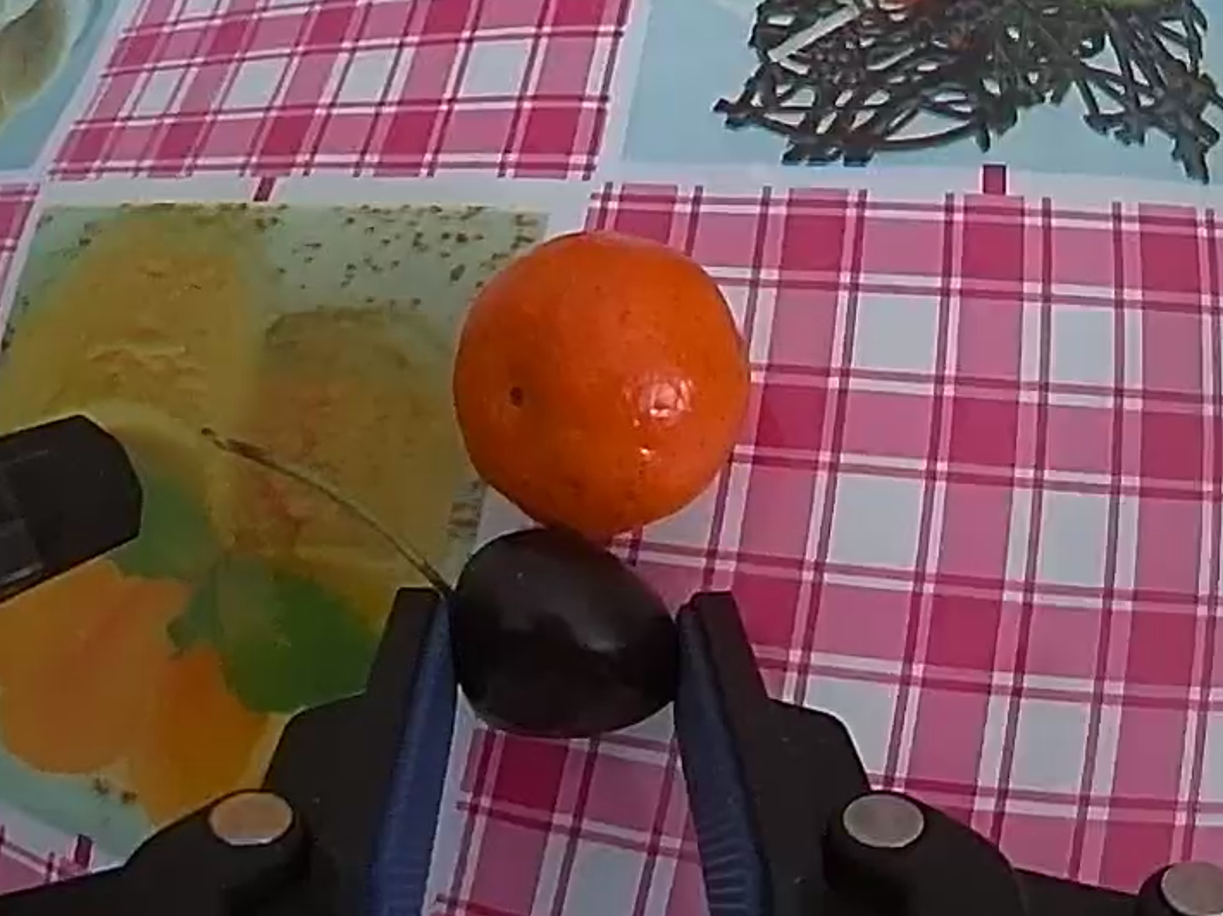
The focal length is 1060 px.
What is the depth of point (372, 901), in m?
0.071
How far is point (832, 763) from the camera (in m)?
0.089
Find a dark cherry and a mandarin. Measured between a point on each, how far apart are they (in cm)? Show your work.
Dark cherry: at (569, 636), depth: about 11.5 cm
Mandarin: at (598, 381), depth: about 12.0 cm
Difference in the image plane: about 2.9 cm
Depth difference = 12.0 - 11.5 = 0.5 cm
Straight-line distance = sqrt(difference in the image plane^2 + depth difference^2) = sqrt(2.9^2 + 0.5^2) = 2.9 cm
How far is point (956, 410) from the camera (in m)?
0.133
